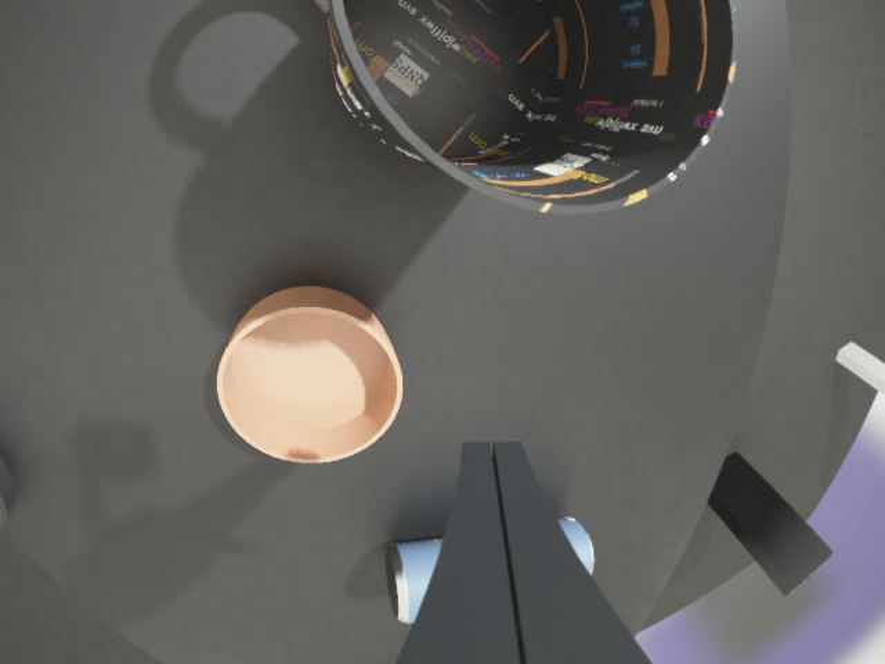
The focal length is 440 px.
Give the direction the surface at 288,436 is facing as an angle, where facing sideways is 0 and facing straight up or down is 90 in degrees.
Roughly 4 degrees.
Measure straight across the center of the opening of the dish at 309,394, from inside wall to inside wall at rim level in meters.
Roughly 0.07m.
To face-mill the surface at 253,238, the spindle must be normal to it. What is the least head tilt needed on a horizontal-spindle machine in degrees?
Roughly 90 degrees.
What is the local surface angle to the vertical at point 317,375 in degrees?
Roughly 90 degrees.
